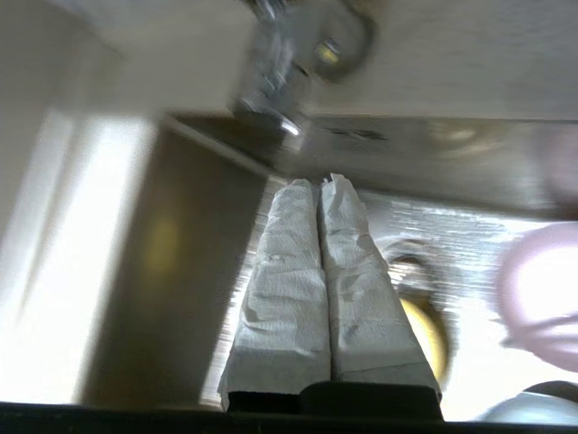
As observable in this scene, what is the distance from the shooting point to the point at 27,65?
527 mm

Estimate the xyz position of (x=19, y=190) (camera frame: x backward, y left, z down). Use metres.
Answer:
(-0.556, 0.399, -0.039)

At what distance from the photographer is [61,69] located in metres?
0.551

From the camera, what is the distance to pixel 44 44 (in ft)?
1.746

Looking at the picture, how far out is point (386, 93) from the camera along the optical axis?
0.283 m

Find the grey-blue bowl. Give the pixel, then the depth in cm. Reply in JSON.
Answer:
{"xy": [545, 410], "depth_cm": 32.7}

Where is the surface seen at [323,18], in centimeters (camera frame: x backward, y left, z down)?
(-26.7, -2.3, -13.6)

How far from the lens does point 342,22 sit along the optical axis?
26.9 centimetres

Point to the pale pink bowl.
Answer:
[575,296]

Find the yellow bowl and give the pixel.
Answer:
(427, 337)

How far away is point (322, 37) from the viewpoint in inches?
10.81

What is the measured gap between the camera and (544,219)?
0.380m

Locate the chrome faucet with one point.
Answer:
(280, 91)

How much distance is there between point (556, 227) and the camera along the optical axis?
1.204 feet

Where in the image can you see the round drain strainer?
(410,267)
